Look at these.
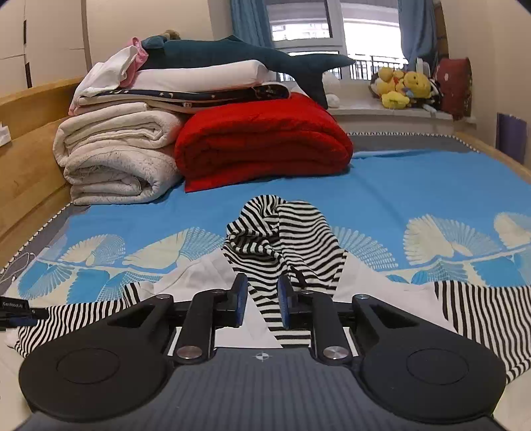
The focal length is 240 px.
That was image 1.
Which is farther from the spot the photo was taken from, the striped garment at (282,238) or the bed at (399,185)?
bed
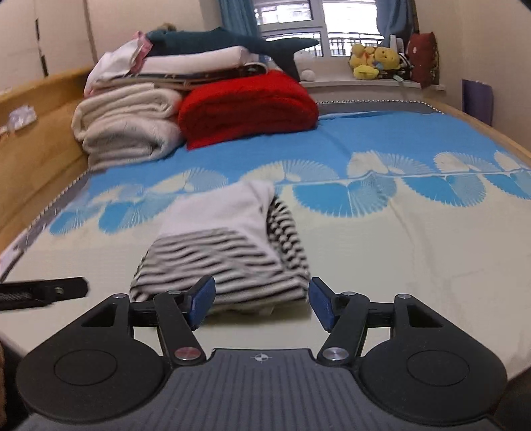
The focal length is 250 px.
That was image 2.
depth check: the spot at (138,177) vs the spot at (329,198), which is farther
spot at (138,177)
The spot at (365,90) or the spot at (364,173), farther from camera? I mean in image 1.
spot at (365,90)
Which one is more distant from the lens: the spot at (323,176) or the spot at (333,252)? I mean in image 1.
spot at (323,176)
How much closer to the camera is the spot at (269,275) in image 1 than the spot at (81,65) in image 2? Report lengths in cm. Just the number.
63.5
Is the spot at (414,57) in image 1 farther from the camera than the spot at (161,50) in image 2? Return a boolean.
True
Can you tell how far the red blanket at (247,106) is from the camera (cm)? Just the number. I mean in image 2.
92.7
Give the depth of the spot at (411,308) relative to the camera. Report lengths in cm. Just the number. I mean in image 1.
32.1
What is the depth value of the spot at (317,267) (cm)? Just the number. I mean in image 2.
39.8
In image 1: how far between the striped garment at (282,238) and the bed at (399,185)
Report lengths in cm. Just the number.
42.6
